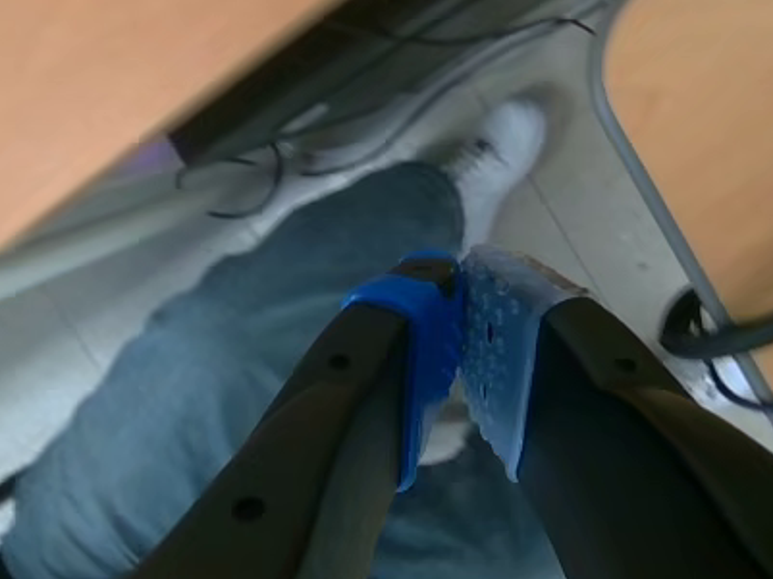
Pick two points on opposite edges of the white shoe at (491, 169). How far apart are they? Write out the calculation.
Actual size ≈ 9.8 cm
Edges: (459, 149), (516, 185)
Apparent size = sqrt((516 - 459)^2 + (185 - 149)^2) = 67 px
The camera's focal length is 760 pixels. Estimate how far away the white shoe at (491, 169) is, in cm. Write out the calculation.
Depth = focal length * actual size / apparent size = 760 * 9.8 / 67 = 111.2 cm
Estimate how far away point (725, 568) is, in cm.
6.8
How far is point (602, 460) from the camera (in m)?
0.088
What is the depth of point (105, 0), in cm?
46.4
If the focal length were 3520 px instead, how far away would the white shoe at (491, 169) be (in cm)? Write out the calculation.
Depth = focal length * actual size / apparent size = 3520 * 9.8 / 67 = 514.9 cm
